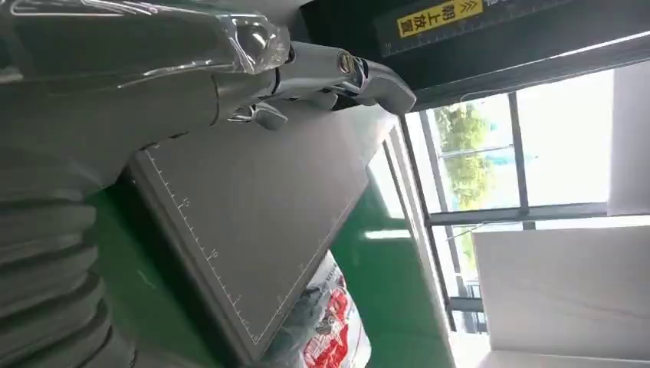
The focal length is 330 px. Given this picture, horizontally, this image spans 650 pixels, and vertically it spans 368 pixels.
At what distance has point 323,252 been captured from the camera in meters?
0.454

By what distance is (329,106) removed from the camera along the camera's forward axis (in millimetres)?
526

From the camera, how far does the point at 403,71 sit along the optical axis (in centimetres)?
46.3
